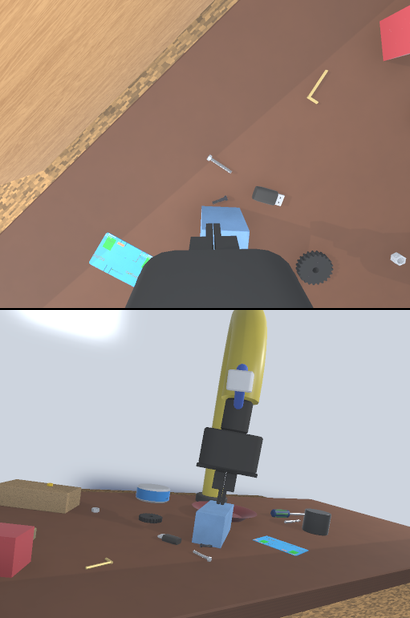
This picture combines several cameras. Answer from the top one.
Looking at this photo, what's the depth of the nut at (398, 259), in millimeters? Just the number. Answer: 257
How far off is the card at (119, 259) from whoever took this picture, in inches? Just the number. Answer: 10.1
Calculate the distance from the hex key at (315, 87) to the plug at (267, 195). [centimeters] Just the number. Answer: 13.5
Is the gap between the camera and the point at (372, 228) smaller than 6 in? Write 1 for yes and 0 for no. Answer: 0
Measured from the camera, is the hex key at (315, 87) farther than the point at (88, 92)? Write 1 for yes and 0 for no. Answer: 0
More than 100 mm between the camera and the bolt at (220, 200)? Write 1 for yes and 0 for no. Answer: 1
